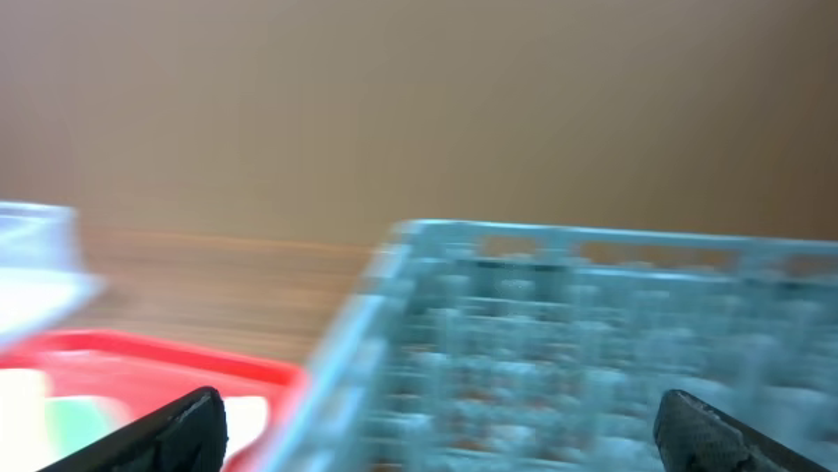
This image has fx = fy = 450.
Moving forward 60 cm along where it's aimed, does the hand stay short of the red tray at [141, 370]? Write 1 for yes and 0 for no.
0
Tell me whether the red tray sits left of the fingers. Write 1 for yes and 0 for no.
1
